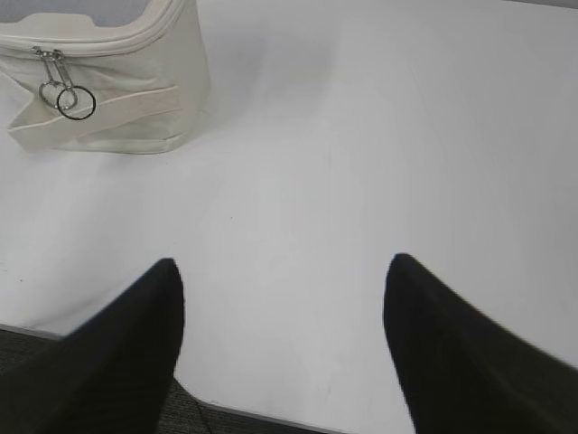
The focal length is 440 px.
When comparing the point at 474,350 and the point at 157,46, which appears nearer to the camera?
the point at 474,350

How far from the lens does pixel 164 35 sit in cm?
34.0

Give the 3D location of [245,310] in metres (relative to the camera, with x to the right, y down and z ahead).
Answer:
(-0.036, 0.086, 0.347)

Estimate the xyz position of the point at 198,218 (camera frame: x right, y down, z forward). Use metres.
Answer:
(-0.083, 0.016, 0.397)

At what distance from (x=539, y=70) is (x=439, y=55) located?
112 mm

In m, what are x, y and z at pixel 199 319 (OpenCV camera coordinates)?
(-0.071, 0.092, 0.343)

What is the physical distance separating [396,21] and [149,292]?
0.557 m

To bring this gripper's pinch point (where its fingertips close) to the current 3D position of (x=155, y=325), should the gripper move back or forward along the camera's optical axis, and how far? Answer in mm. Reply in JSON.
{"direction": "back", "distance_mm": 25}

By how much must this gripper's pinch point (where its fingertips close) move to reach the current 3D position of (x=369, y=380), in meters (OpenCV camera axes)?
(0.057, 0.102, 0.196)

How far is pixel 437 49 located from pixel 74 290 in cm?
46.5

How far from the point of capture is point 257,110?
47.6 centimetres

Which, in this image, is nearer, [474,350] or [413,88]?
[474,350]

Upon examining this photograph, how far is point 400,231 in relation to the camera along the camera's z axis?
38.7 centimetres

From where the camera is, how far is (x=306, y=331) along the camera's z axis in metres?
0.337

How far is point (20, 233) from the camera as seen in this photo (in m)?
0.389

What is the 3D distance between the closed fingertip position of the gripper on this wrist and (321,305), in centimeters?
23.6

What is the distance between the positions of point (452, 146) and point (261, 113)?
0.199 meters

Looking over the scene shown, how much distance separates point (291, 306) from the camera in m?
0.349

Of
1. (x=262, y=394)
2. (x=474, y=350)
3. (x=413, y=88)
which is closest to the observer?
(x=474, y=350)

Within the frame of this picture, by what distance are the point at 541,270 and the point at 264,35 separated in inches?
15.74

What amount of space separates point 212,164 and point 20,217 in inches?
6.92

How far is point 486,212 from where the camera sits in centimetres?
39.8

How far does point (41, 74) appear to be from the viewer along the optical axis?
0.348 meters

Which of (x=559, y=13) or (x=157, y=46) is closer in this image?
(x=157, y=46)

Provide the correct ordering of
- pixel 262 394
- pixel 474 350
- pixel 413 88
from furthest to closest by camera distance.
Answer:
pixel 413 88
pixel 262 394
pixel 474 350

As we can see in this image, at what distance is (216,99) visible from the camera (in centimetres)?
48.7

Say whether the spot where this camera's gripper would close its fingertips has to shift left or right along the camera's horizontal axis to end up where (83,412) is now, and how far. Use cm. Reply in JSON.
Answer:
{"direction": "left", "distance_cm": 2.8}
